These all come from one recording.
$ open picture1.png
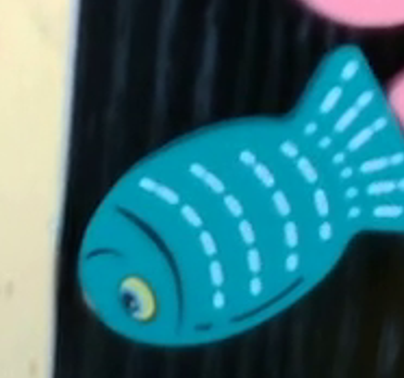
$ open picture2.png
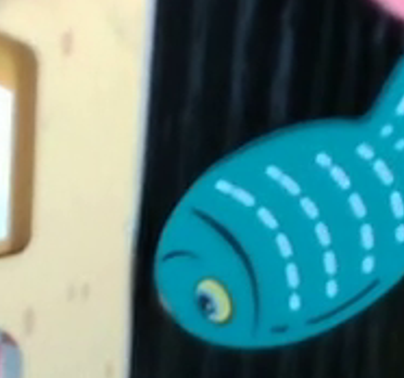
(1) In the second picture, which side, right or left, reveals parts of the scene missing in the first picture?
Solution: Left.
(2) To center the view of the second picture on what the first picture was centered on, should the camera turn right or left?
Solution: Right.
